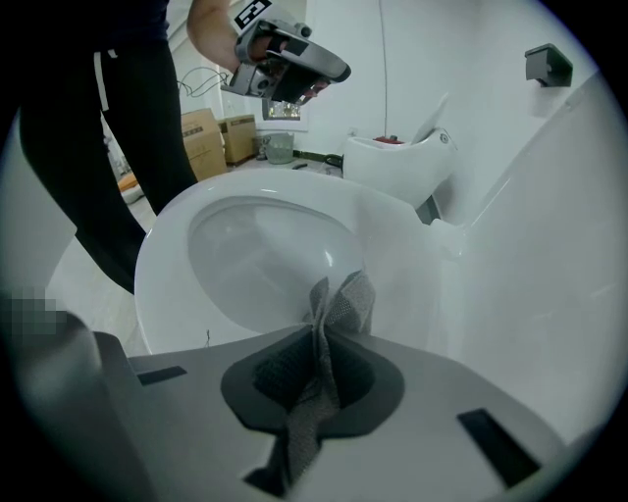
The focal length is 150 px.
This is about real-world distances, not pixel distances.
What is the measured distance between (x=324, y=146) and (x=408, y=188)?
1.350 meters

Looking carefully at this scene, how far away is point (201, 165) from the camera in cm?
105.2

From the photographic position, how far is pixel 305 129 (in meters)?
1.586

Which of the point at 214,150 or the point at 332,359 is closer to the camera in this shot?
the point at 332,359

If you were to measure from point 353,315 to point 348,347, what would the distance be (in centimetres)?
3.4

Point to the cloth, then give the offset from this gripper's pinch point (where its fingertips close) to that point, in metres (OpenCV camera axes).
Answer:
(345, 303), offset (0.027, -0.014, -0.002)

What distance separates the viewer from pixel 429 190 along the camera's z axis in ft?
2.435

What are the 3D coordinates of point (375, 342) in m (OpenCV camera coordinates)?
(0.032, 0.052, 0.073)

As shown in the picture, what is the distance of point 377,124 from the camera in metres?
1.236

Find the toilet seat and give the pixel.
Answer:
[162, 266]

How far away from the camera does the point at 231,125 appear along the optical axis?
4.113 feet

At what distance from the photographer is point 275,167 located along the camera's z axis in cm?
159.1

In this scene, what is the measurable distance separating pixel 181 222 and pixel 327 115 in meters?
1.959

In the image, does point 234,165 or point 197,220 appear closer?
point 197,220

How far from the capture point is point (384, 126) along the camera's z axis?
1225mm

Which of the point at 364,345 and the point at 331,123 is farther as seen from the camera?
the point at 331,123

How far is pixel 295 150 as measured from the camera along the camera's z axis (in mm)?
1822

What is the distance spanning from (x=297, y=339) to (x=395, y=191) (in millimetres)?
1012

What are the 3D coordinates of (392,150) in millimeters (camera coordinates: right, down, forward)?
(411, -560, 692)
